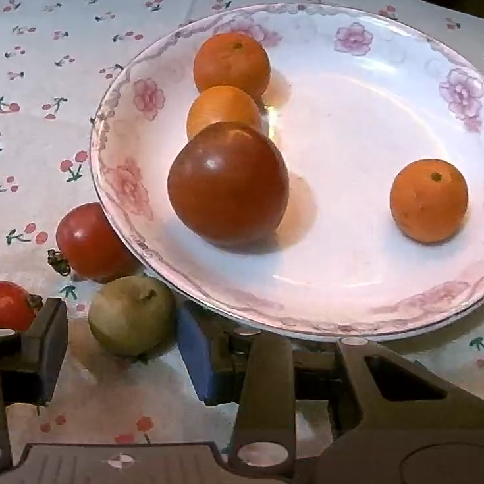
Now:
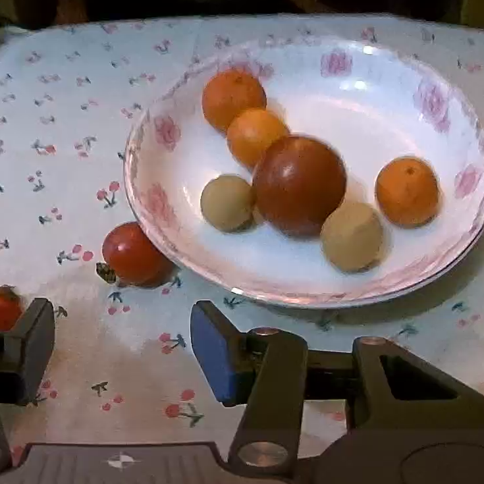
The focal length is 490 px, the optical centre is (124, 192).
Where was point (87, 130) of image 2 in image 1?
[59, 89]
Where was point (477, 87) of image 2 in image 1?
out of view
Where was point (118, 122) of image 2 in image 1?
[94, 83]
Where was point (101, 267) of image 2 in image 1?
[53, 255]
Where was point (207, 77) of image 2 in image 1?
[202, 38]
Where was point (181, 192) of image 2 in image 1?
[157, 171]
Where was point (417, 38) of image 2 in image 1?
[441, 25]
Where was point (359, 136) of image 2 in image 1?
[375, 125]
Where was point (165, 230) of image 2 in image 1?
[133, 217]
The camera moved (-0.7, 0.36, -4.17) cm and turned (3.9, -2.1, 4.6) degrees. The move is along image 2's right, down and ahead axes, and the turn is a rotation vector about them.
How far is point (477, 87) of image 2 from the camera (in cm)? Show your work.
Match in image 1: out of view, so can't triangulate
Estimated depth ~ 25.3 cm
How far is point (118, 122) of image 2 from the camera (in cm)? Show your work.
Match in image 1: (94, 83)
Lens distortion: small
Without the rotation = (94, 83) rotated by (-3.9, 2.1, -4.6) degrees = (105, 120)
Shift in x = 105 - 118 = -13 px
Pixels from centre = 105 - 124 = -19 px
Depth = (focal length * move right - pixels from centre * move ahead) / shift = (490 * (-0.7) - (-19) * (-4.17)) / (-13) = (-343 - 79.23) / (-13) = -422.23 / (-13) = 32.5 cm
